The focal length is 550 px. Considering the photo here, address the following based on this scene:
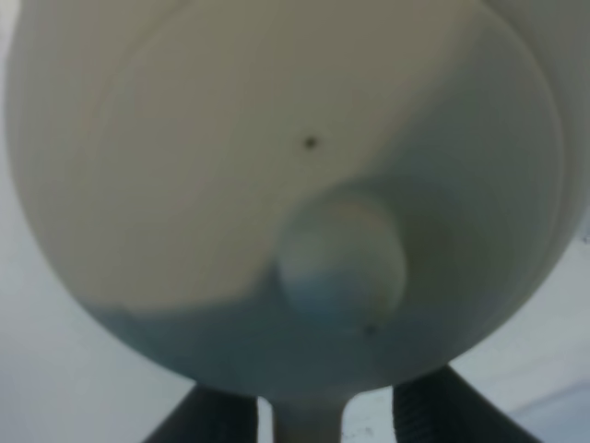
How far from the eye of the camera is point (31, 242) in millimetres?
143

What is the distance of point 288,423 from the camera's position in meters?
0.09

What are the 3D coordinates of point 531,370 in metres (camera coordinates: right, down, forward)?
(0.078, 0.047, 0.183)

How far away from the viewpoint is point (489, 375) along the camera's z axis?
0.600 feet

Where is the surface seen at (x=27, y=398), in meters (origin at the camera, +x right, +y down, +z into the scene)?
(-0.084, 0.055, 0.178)

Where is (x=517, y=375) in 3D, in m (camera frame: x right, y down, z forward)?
(0.074, 0.049, 0.184)

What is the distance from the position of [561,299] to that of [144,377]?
129 millimetres

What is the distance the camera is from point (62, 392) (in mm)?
177

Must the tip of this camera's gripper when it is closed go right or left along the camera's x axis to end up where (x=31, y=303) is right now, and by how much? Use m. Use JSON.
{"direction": "left", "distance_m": 0.077}

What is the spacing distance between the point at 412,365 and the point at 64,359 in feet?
0.41

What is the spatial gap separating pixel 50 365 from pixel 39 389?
0.039 feet

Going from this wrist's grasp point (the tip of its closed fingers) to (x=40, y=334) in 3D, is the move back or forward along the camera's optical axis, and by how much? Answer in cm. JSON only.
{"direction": "forward", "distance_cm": 4.3}

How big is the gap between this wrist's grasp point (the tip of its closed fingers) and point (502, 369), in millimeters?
90

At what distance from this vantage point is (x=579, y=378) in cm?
18.6

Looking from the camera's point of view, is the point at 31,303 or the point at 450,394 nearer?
the point at 450,394

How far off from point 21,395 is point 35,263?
5.5 centimetres

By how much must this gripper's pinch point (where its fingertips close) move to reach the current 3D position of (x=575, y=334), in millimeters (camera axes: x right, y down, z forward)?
(83, 3, 54)

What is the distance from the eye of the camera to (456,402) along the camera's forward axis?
0.263 ft

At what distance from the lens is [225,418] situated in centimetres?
8.4

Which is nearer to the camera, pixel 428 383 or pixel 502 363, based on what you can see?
pixel 428 383

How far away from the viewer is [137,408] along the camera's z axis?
183mm

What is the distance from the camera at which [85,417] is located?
0.18 m

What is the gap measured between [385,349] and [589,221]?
9.9 cm

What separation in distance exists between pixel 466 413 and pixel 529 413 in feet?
0.45

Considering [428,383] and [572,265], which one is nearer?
[428,383]
